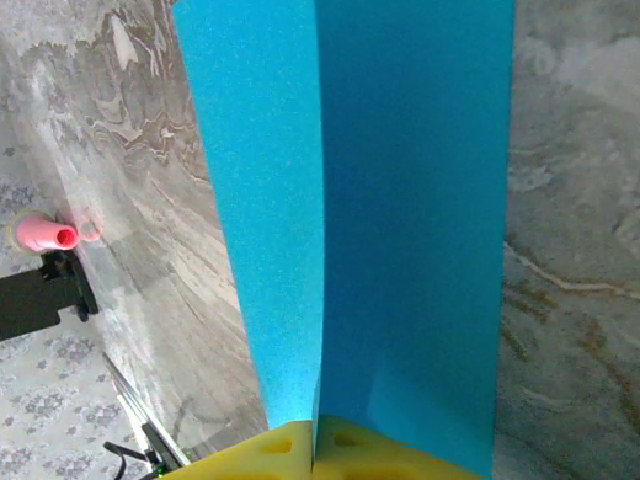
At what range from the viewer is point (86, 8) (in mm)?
190

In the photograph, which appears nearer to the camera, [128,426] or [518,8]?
[518,8]

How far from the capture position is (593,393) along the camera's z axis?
0.223 ft

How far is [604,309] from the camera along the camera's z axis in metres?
0.063

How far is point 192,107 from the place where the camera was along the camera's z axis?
0.143 metres

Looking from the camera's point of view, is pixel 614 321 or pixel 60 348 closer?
pixel 614 321

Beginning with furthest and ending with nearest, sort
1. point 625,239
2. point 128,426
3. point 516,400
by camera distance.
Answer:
point 128,426
point 516,400
point 625,239

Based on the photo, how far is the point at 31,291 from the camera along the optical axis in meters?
0.495

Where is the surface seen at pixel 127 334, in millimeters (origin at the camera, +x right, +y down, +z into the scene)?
(-170, 83, 417)

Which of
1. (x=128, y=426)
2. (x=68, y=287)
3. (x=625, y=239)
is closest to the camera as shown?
(x=625, y=239)

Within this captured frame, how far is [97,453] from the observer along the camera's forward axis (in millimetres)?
728

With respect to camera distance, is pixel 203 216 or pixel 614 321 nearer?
pixel 614 321

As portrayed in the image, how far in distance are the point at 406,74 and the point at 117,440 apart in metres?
0.827

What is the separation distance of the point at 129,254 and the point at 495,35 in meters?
0.267

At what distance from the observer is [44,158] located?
0.441 m

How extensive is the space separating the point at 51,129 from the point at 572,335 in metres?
0.388

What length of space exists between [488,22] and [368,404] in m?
0.074

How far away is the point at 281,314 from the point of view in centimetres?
13.3

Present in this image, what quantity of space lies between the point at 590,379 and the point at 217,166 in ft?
0.343

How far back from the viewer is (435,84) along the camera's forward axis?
70 mm

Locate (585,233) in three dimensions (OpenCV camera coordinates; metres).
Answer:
(0.034, -0.001, 0.062)

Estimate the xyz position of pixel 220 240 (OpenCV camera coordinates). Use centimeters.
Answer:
(-3.4, 0.0, 16.2)

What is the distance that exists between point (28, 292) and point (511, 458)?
0.533m
